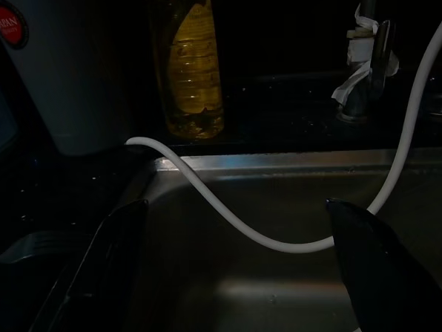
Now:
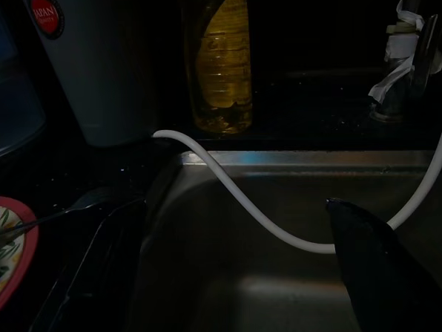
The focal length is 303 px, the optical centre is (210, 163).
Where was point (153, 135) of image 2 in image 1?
[126, 142]
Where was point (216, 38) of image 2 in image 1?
[185, 46]
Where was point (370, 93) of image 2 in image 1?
[333, 96]
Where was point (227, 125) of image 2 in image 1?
[199, 130]
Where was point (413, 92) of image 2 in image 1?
[373, 94]
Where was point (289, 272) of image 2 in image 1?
[267, 274]
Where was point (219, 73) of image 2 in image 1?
[189, 80]
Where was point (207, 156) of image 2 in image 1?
[180, 162]
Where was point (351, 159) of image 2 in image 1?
[319, 160]
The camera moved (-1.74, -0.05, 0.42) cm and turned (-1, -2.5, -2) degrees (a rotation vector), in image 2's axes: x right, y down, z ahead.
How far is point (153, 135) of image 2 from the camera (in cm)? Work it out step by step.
Same point in image 1: (126, 142)
Lens distortion: small
Corrected for the turn = (126, 142) rotated by (1, 2.5, 2) degrees = (141, 134)
Disparity in x = 141 - 153 = -12 px
Pixels from centre = 141 - 210 = -69 px
Depth = (focal length * move right - pixels from centre * move ahead) / disparity = (303 * (-1.74) - (-69) * 0.42) / (-12) = (-527.22 - (-28.98)) / (-12) = -498.24 / (-12) = 41.5 cm
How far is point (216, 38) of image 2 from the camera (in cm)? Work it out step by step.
Same point in image 1: (185, 46)
Lens distortion: small
Corrected for the turn = (185, 46) rotated by (1, 2.5, 2) degrees = (202, 40)
Disparity in x = 202 - 216 = -14 px
Pixels from centre = 202 - 210 = -8 px
Depth = (focal length * move right - pixels from centre * move ahead) / disparity = (303 * (-1.74) - (-8) * 0.42) / (-14) = (-527.22 - (-3.36)) / (-14) = -523.86 / (-14) = 37.4 cm
